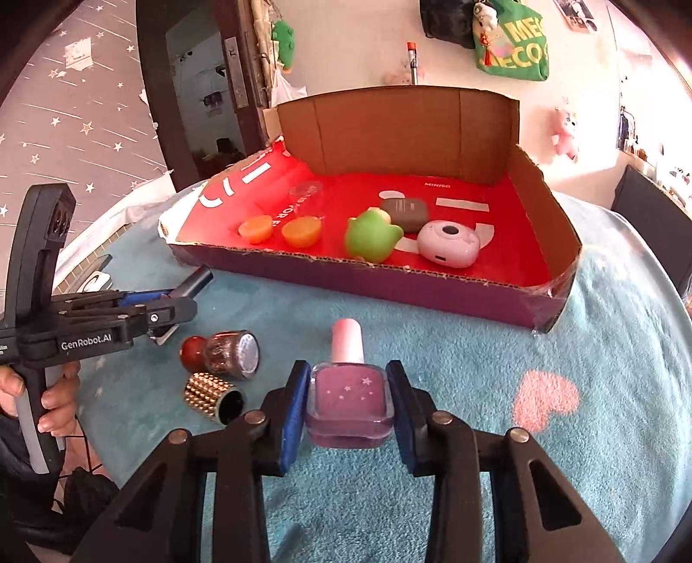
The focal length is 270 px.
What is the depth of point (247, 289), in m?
0.214
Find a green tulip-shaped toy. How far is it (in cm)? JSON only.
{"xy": [371, 237], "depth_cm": 19.2}
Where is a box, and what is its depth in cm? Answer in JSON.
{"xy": [433, 143], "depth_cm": 29.9}
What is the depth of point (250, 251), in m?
0.180
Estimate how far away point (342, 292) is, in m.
0.196
